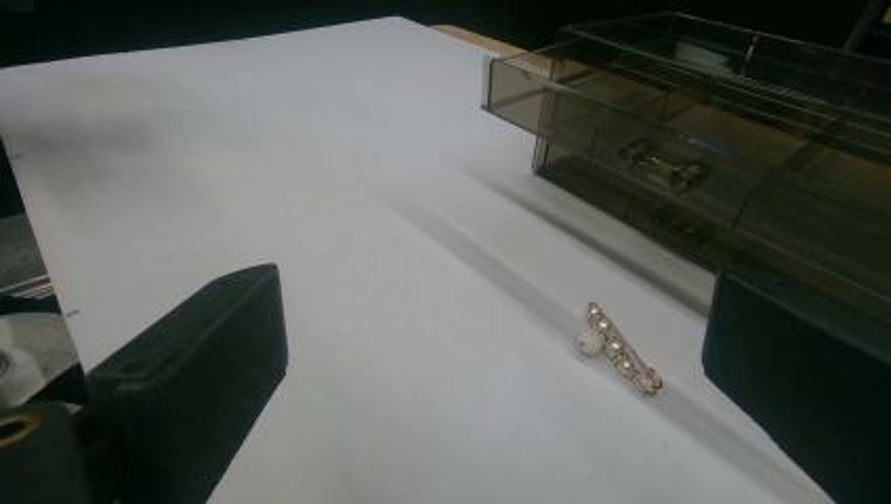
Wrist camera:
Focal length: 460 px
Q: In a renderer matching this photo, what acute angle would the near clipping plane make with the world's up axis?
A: 39 degrees
